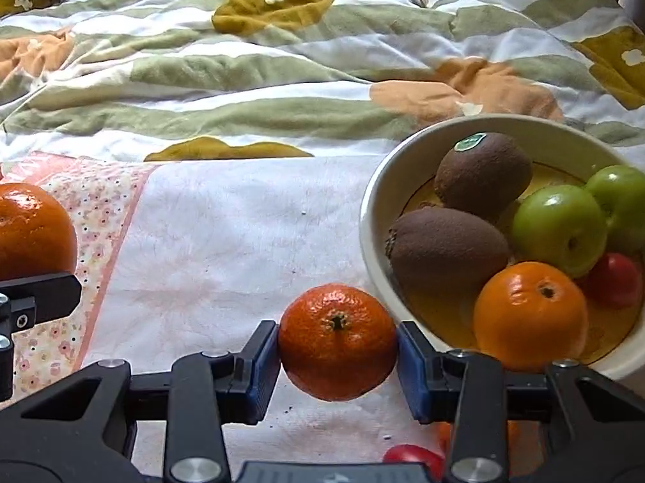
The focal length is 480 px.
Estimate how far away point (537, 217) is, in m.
0.236
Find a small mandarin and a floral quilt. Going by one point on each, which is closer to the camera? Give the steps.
Small mandarin: at (337, 341), depth ≈ 12.6 cm
Floral quilt: at (263, 43), depth ≈ 82.3 cm
Comparison: 12.6 < 82.3
Closer: small mandarin
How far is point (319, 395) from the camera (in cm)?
12.9
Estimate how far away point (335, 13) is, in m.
0.788
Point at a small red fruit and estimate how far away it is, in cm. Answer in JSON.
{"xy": [614, 280], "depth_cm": 22.9}
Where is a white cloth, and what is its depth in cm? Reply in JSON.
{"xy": [232, 248], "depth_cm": 30.2}
